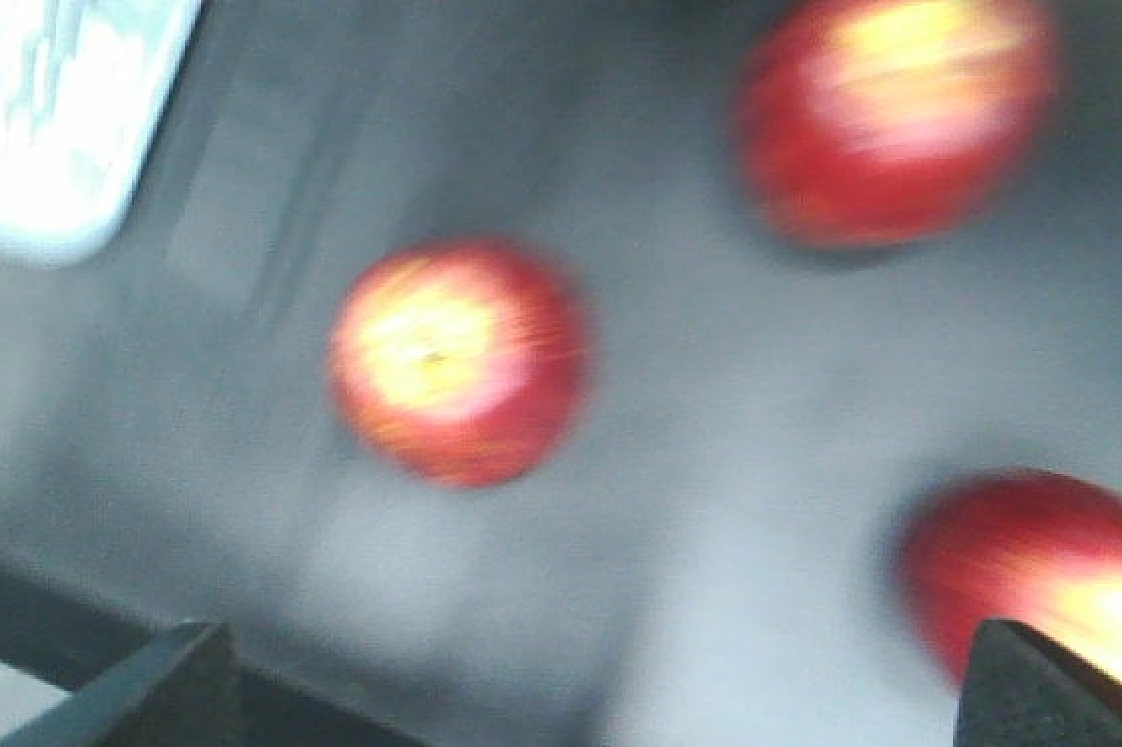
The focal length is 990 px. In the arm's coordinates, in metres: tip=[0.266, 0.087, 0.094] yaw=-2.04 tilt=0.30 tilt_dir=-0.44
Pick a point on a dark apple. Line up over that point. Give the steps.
Dark apple: at (457, 357)
Where the gripper would land: (603, 500)
Gap right in the picture ≈ -0.040 m
Gap up in the picture ≈ 0.043 m
Picture right, in the arm's axes = (cos(yaw), sin(yaw)) = (cos(-2.04), sin(-2.04)) = (-0.452, -0.892)
Picture up, in the arm's axes = (-sin(yaw), cos(yaw)) = (0.892, -0.452)
Move = gap right * picture right + gap up * picture up = -0.040 * (-0.452, -0.892) + 0.043 * (0.892, -0.452) = (0.056, 0.016) m
New position = tip + move = (0.266, 0.087) + (0.056, 0.016) = (0.322, 0.103) m
Distance to move = sqrt(0.056^2 + 0.016^2) = 0.058 m
Lined up to begin with (within 0.02 m)? 0.058 >= 0.02, so no
